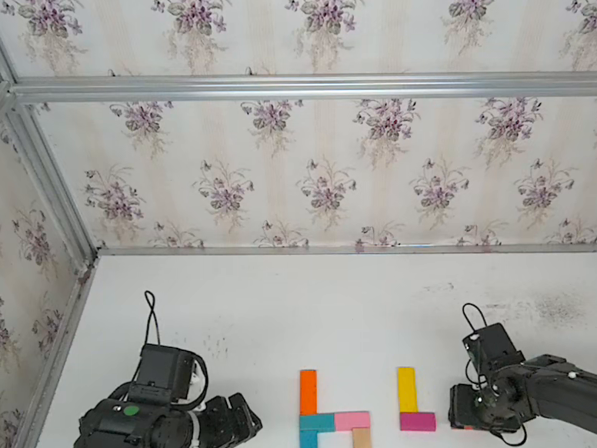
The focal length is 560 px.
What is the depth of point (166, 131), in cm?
105.0
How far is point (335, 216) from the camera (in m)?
1.212
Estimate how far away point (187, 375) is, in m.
0.682
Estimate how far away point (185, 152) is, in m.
1.089
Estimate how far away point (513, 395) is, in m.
0.713
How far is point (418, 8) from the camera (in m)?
0.906
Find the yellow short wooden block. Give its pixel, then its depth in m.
(408, 381), 1.012 m
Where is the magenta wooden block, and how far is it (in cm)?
(408, 421), 96.1 cm
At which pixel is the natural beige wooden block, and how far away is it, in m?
(362, 439), 0.939 m
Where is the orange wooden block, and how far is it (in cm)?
(308, 378), 101.3 cm
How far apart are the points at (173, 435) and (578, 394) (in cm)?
44.9
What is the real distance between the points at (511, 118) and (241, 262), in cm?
63.1
